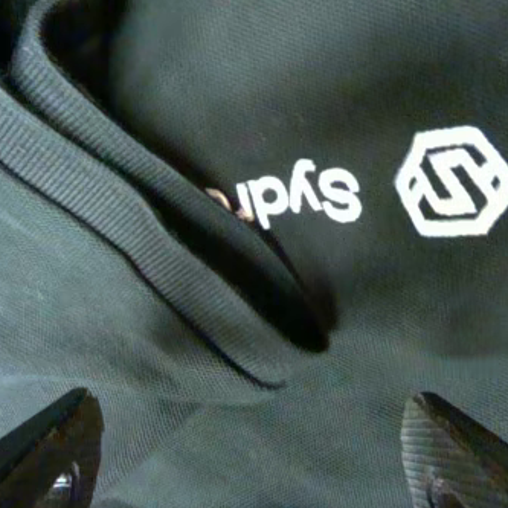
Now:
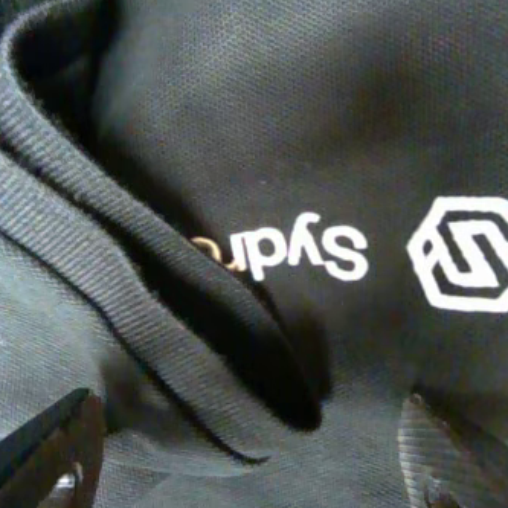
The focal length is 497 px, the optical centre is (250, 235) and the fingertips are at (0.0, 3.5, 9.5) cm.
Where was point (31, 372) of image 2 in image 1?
[69, 321]
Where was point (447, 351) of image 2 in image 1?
[436, 276]
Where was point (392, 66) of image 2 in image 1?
[370, 22]
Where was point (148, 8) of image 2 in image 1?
out of view
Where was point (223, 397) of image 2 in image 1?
[241, 327]
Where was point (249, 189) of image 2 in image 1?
[251, 143]
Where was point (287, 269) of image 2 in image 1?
[290, 215]
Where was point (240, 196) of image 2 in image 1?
[243, 149]
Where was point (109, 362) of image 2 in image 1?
[137, 304]
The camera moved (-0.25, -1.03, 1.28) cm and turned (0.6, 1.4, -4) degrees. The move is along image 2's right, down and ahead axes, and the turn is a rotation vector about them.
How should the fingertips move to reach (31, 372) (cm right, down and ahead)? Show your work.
Same point in image 1: (69, 321)
Lens distortion: small
With the camera's turn undone = (69, 321) rotated by (-0.6, -1.4, 4) degrees = (49, 314)
Shift in y = 314 - 372 = -58 px
Pixels from centre = 314 - 235 = 79 px
Depth = (focal length * move down - pixels from centre * move ahead) / shift = (497 * (-1.03) - 79 * 1.28) / (-58) = (-511.91 - 101.12) / (-58) = -613.03 / (-58) = 10.6 cm
Right of the camera = (x - centre x) * depth / focal length = (31 - 250) * 10.6 / 497 = -4.7 cm
Down from the camera = (y - centre y) * depth / focal length = (372 - 235) * 10.6 / 497 = 2.9 cm
Offset = (right, down, depth) - fingertips = (-4.7, 2.9, 10.6) - (0.0, 3.5, 9.5) = (-4.7, -0.6, 1.1) cm
Between the fingers? maybe
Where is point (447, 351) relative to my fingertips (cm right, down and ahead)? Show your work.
Same point in image 1: (436, 276)
Lens distortion: small
With the camera's turn undone = (436, 276) rotated by (-0.6, -1.4, 4) degrees = (419, 293)
Shift in y = 293 - 351 = -58 px
Pixels from centre = 293 - 235 = 58 px
Depth = (focal length * move down - pixels from centre * move ahead) / shift = (497 * (-1.03) - 58 * 1.28) / (-58) = (-511.91 - 74.24) / (-58) = -586.15 / (-58) = 10.1 cm
Right of the camera = (x - centre x) * depth / focal length = (447 - 250) * 10.1 / 497 = 4.0 cm
Down from the camera = (y - centre y) * depth / focal length = (351 - 235) * 10.1 / 497 = 2.4 cm
Offset = (right, down, depth) - fingertips = (4.0, 2.4, 10.1) - (0.0, 3.5, 9.5) = (4.0, -1.1, 0.6) cm
Between the fingers? maybe
